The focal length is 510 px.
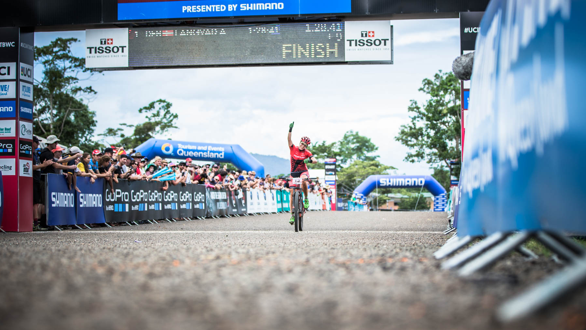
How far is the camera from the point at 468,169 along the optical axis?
16.7ft

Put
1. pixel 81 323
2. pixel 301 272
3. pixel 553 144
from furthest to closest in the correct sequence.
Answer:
pixel 301 272, pixel 553 144, pixel 81 323

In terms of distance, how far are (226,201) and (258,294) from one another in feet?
58.5

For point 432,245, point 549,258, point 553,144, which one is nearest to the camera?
point 553,144

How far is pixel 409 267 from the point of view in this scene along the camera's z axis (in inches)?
145

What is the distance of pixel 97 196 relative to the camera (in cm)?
1225

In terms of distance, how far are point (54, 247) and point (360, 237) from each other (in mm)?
4357

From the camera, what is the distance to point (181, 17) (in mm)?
10818

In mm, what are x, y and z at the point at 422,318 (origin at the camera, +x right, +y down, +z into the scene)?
(583, 690, 2251)

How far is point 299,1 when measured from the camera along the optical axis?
10.6 meters

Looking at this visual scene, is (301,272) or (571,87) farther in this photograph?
(301,272)

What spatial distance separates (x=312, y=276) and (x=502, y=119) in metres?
1.80

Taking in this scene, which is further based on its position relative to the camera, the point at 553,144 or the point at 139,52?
the point at 139,52

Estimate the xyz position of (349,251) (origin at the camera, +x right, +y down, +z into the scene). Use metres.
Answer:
(0.57, 0.87, 5.08)

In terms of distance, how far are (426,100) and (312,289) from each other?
151 feet

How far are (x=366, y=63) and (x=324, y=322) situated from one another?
927 cm

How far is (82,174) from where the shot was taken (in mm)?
11744

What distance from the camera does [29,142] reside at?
11360 millimetres

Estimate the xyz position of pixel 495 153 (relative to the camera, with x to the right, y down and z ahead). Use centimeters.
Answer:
(154, -8, 380)

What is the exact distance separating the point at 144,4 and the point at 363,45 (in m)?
4.76

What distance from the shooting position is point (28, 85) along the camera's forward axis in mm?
11683

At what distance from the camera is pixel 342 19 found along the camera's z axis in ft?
35.6

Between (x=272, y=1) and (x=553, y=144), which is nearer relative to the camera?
(x=553, y=144)
